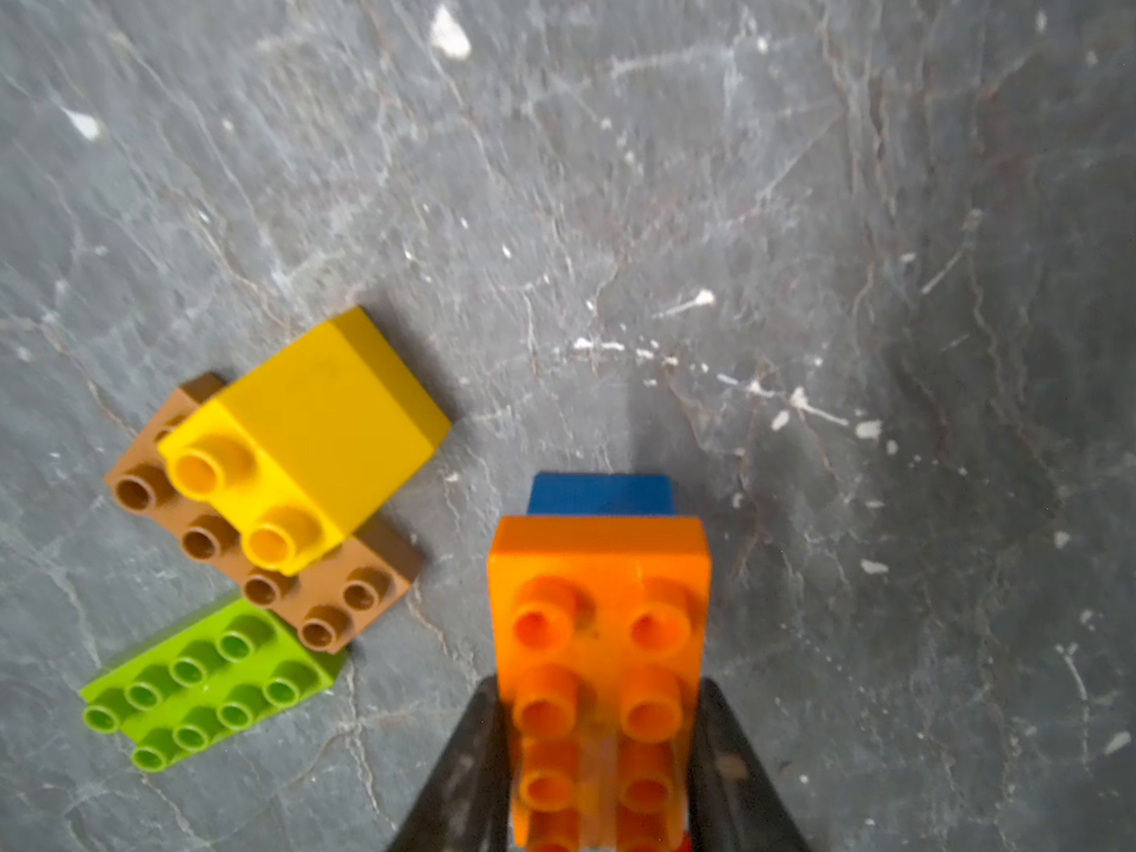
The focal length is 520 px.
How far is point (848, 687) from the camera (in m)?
0.147
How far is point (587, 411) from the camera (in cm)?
11.8
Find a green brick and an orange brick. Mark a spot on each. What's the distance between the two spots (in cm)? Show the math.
Green brick: pixel (227, 668), depth ~ 13.6 cm
Orange brick: pixel (596, 584), depth ~ 7.5 cm
Gap in the image plane ~ 10.5 cm
Depth gap = 13.6 - 7.5 = 6.1 cm
Total distance = sqrt(gap in the image plane**2 + depth gap**2) = sqrt(10.5**2 + 6.1**2) = 12.1 cm
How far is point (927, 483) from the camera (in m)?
0.123
